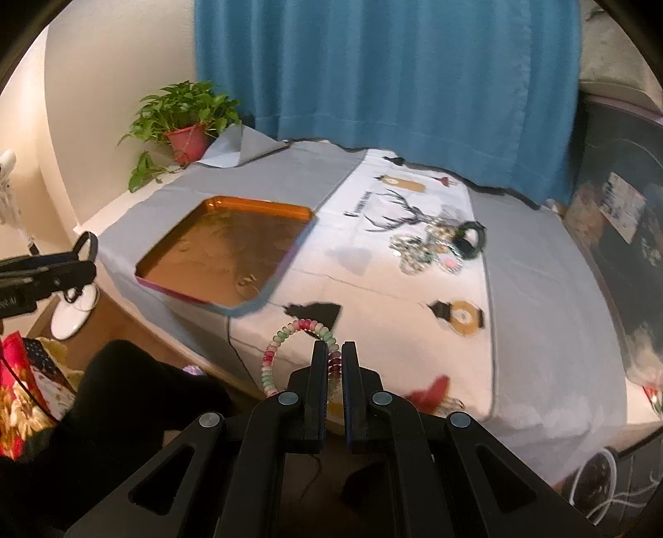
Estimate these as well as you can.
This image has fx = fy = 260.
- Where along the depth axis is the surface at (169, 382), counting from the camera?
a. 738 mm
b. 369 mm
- b
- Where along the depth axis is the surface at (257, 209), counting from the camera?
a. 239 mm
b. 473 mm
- b
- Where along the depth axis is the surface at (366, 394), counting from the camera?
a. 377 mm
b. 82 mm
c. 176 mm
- b
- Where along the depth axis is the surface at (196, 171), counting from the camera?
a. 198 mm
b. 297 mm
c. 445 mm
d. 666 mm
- d
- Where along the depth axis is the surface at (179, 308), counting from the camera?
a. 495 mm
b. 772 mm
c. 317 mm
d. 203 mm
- c
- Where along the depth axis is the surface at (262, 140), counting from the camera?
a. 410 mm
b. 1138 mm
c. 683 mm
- c
